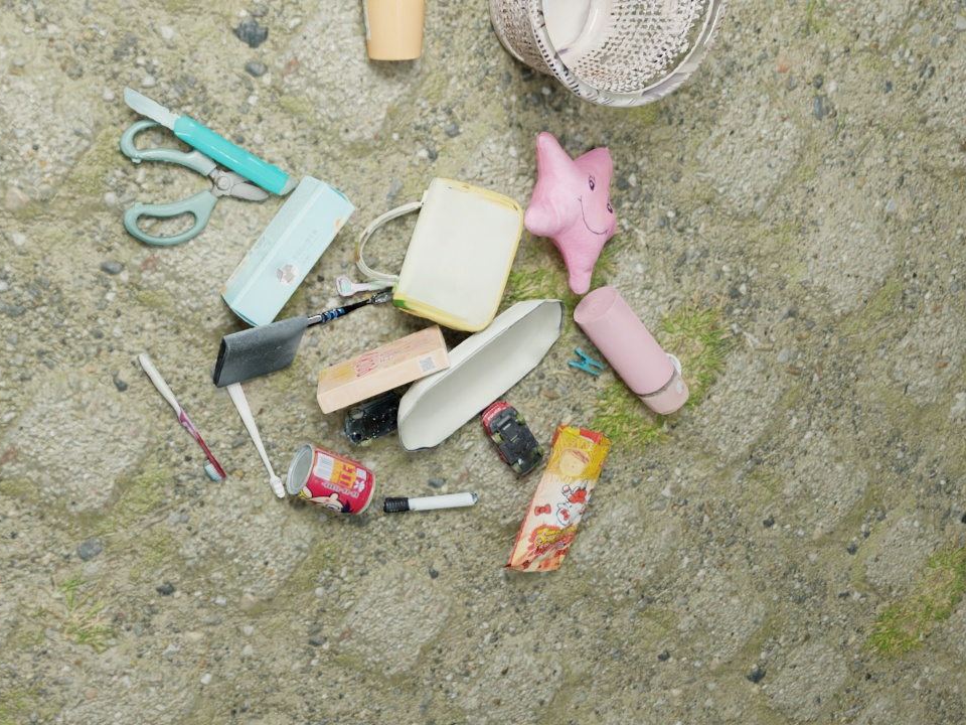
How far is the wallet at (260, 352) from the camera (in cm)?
103.8
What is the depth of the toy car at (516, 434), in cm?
121.5
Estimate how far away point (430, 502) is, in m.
1.212
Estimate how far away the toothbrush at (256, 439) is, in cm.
111.3
